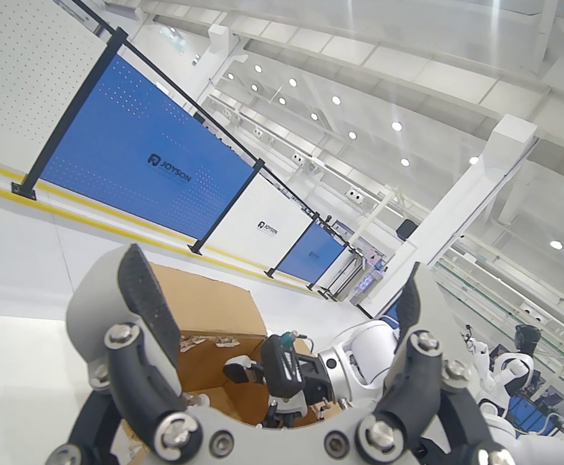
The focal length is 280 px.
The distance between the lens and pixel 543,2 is 457.8 cm.
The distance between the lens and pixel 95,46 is 156.4 cm.
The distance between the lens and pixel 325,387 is 35.7 cm.
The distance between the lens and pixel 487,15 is 538.6 cm.
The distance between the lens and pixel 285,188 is 316.9 cm.
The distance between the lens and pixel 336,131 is 960.6 cm.
